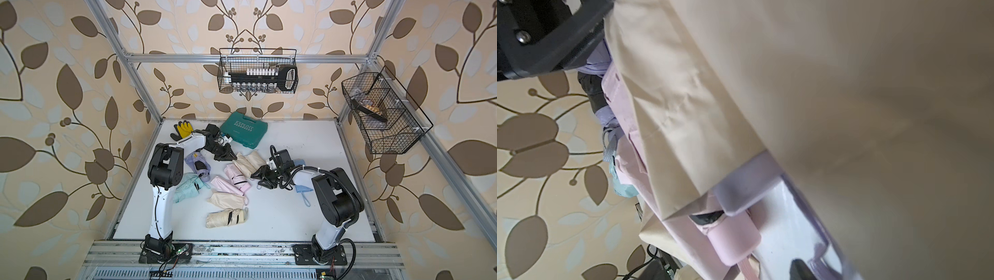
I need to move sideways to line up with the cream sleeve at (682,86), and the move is 1.8 cm left.
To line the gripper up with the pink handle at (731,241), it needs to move 0.4 cm right.
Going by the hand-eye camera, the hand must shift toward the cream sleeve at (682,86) up.
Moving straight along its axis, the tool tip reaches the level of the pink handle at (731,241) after 3.6 cm.
